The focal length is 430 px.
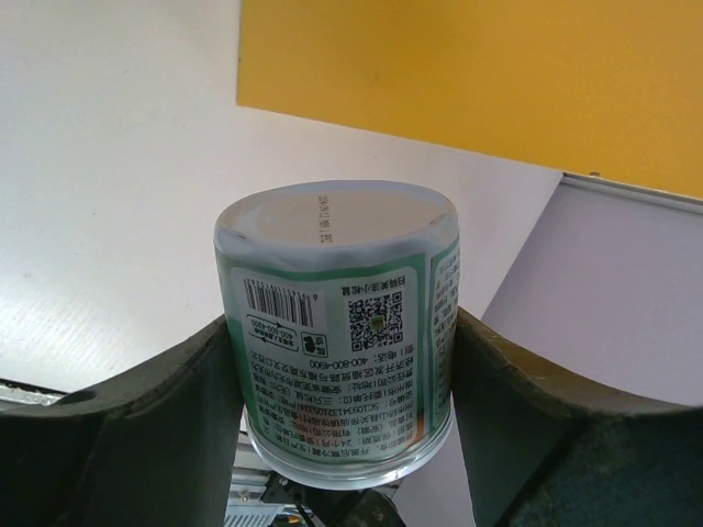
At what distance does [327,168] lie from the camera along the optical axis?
1.465 feet

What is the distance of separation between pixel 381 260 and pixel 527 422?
0.134 ft

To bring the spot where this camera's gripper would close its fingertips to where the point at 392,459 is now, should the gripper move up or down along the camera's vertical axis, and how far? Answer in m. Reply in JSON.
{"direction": "down", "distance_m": 0.033}

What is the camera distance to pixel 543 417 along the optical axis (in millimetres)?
70

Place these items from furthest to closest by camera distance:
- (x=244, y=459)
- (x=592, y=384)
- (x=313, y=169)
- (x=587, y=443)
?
1. (x=244, y=459)
2. (x=313, y=169)
3. (x=592, y=384)
4. (x=587, y=443)

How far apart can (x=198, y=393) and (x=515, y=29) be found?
199mm

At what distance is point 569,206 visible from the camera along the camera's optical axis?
0.95 m

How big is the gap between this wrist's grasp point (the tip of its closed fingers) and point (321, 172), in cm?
31.4

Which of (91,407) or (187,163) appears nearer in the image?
(91,407)

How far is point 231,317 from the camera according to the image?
4.23 inches

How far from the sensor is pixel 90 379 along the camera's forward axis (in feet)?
1.12

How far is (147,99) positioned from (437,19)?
209mm

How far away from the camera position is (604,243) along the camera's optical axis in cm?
88.1

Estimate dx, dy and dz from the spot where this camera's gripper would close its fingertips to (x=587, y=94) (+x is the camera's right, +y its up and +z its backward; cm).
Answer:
(9.9, 8.9, -2.7)

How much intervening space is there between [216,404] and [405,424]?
0.157 ft

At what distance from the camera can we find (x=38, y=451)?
49mm

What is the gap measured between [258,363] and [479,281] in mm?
754

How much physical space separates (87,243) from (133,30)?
0.15m

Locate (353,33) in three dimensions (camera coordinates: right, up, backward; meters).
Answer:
(-0.001, 0.142, -0.261)

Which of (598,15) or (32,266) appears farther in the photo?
(32,266)

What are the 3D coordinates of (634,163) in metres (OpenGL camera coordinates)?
(0.111, 0.040, -0.168)

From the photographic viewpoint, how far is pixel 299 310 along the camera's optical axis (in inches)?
3.63

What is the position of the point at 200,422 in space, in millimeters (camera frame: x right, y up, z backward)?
(-34, -35, -94)

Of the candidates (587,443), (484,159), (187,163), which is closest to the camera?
(587,443)

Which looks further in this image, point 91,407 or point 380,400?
point 380,400

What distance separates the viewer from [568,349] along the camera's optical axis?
32.47 inches

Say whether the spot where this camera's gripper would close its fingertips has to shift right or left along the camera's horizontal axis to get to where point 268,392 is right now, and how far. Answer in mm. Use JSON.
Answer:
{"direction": "left", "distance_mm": 20}
